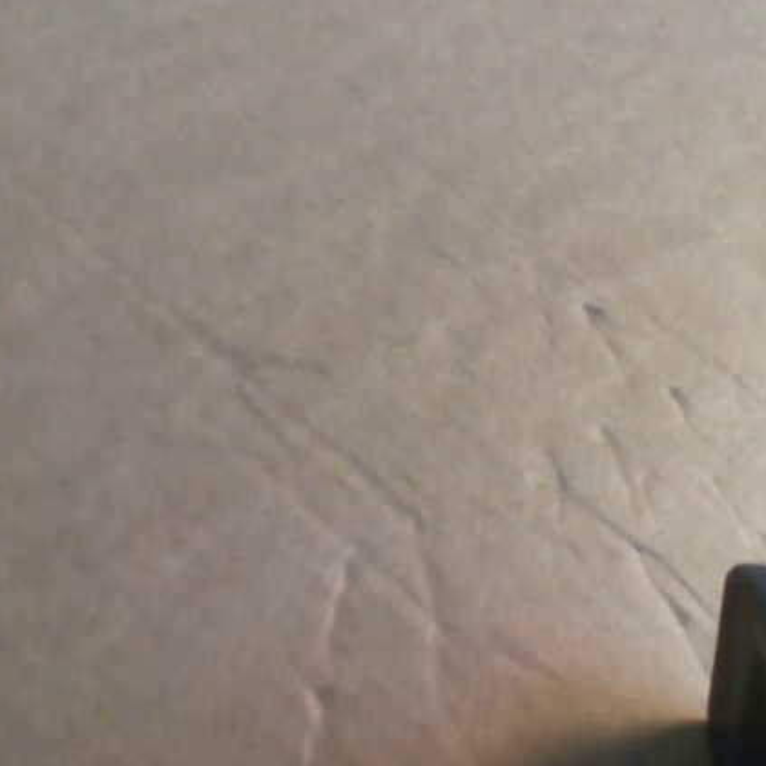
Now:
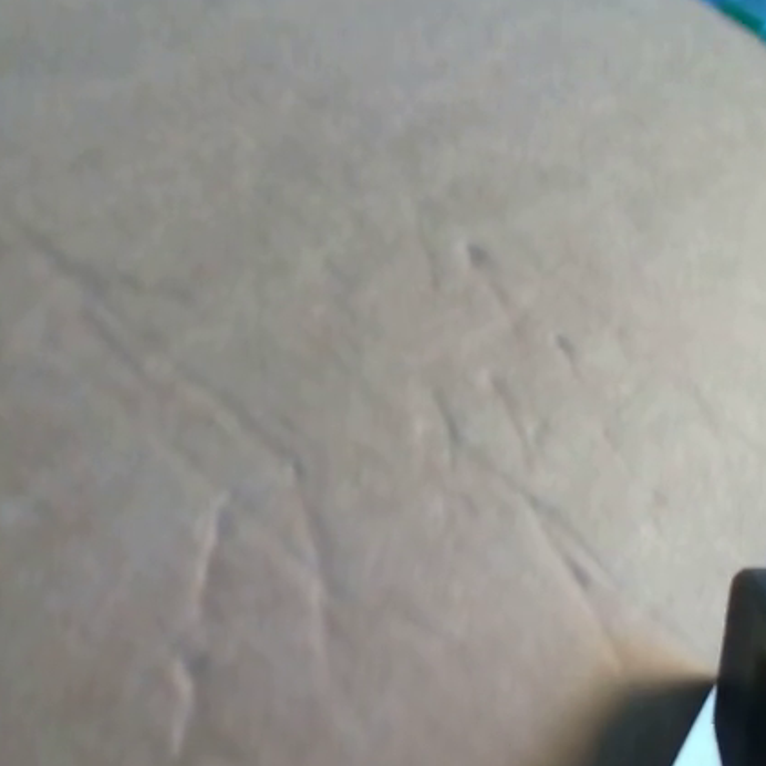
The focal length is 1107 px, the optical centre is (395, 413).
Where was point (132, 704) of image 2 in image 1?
[269, 727]
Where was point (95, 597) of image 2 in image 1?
[241, 635]
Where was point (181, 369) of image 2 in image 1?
[317, 435]
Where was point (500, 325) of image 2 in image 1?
[614, 380]
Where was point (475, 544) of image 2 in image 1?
[580, 587]
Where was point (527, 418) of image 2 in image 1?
[637, 468]
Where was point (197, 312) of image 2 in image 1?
[332, 383]
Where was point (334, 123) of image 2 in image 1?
[462, 198]
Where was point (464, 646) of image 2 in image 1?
[565, 681]
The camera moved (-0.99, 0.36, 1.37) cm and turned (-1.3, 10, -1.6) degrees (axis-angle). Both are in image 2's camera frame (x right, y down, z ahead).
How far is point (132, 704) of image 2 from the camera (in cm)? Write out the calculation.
Match in image 1: (269, 727)
Lens distortion: small
Corrected for the turn = (269, 727) rotated by (1.3, -10, 1.6) degrees = (60, 704)
Parallax in x = 60 - 132 = -72 px
Pixels from centre = 60 - 395 = -335 px
Depth = (focal length × move right - pixels from centre × move ahead) / parallax = (1107 × (-0.99) - (-335) × 1.37) / (-72) = (-1095.93 - (-458.95)) / (-72) = -636.98 / (-72) = 8.8 cm
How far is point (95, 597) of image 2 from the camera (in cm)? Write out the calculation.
Match in image 1: (241, 635)
Lens distortion: small
Corrected for the turn = (241, 635) rotated by (1.3, -10, 1.6) degrees = (32, 610)
Parallax in x = 32 - 95 = -63 px
Pixels from centre = 32 - 395 = -363 px
Depth = (focal length × move right - pixels from centre × move ahead) / parallax = (1107 × (-0.99) - (-363) × 1.37) / (-63) = (-1095.93 - (-497.31)) / (-63) = -598.62 / (-63) = 9.5 cm
